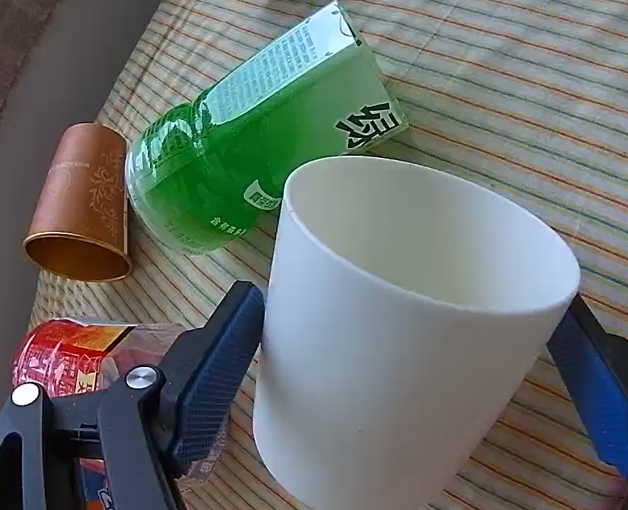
[INFO] Euclidean distance the small brown cup near (84, 213) to the red-labelled bottle near (77, 356) (inches): 4
[INFO] the spot at pixel (383, 54) vs the red-labelled bottle near (77, 356) farther: spot at pixel (383, 54)
[INFO] distance from camera to the white cup near (405, 338) (inches): 3
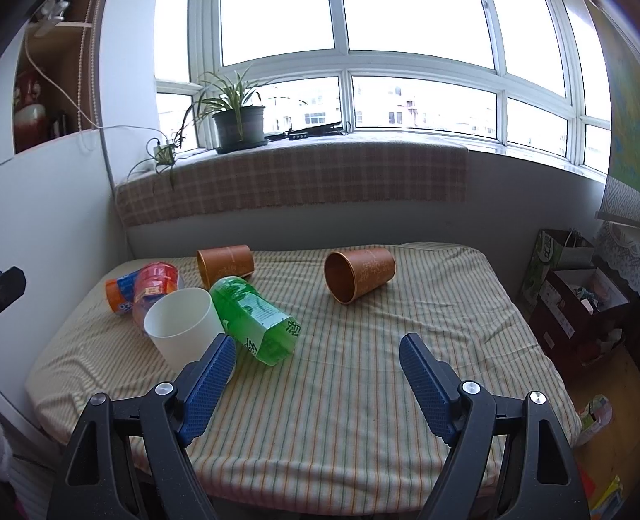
[INFO] Euclidean distance the spot at pixel (288, 184) to the green plastic bottle near (256, 320) (inches): 15
[INFO] the spot at pixel (361, 408) vs the brown paper cup near (225, 264) farther: brown paper cup near (225, 264)
[INFO] distance from camera to the green plastic bottle near (256, 320) (inches): 10
